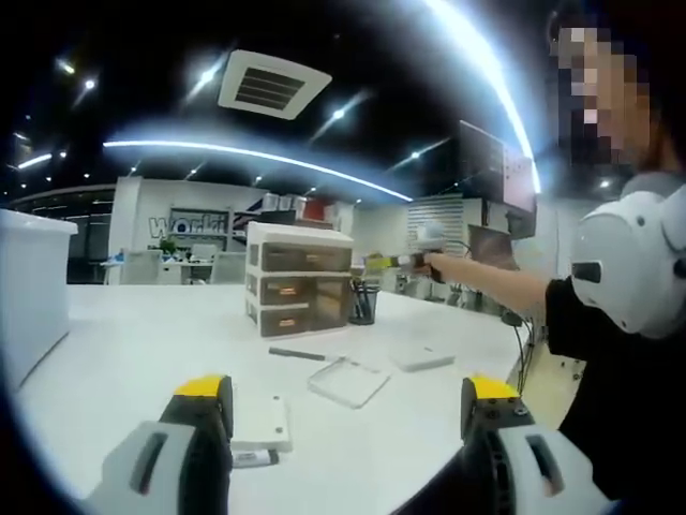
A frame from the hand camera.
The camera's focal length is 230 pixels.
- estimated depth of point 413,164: 12.0 feet
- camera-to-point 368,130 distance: 9.0 feet
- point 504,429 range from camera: 0.2 feet
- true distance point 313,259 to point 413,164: 12.8 feet
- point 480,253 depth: 3.0 feet
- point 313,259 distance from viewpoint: 1.6 feet
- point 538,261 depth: 8.9 feet
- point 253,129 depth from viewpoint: 8.6 feet
